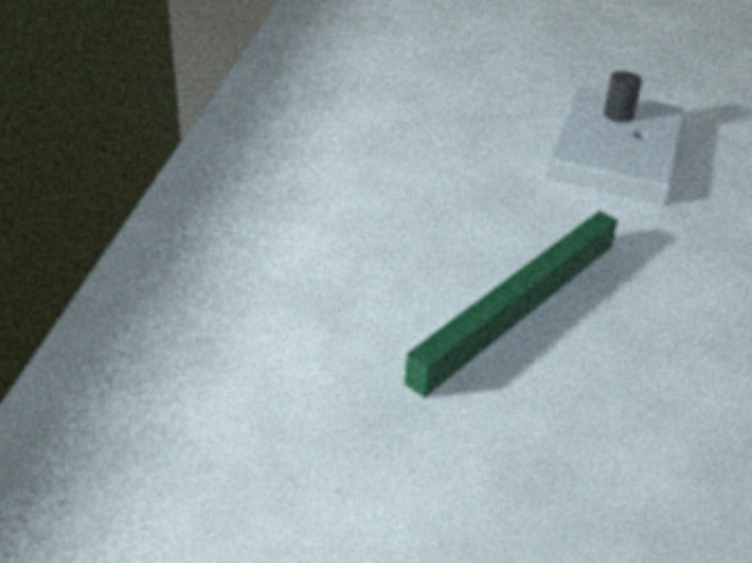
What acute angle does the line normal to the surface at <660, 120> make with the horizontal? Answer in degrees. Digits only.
90
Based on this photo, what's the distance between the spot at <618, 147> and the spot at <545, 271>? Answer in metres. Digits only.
0.19
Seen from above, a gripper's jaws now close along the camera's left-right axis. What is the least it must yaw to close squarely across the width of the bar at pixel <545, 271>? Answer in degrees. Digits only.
42
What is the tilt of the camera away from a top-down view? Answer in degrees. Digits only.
51
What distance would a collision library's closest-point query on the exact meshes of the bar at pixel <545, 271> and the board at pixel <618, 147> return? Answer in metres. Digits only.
0.06
